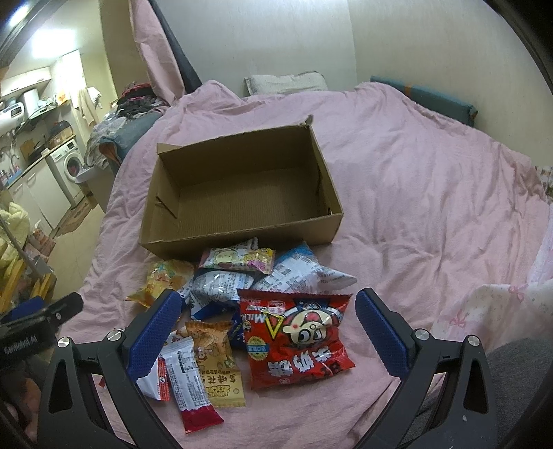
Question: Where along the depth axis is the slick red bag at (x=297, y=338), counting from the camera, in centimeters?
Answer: 16.1 centimeters

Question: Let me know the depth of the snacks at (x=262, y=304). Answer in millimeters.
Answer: 188 millimeters

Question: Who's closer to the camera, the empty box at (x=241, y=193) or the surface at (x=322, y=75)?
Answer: the empty box at (x=241, y=193)

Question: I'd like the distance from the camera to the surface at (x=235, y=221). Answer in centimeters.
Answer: 36.8 centimeters

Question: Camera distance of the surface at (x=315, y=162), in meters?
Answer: 0.338 meters

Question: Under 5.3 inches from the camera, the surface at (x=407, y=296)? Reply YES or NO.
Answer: NO

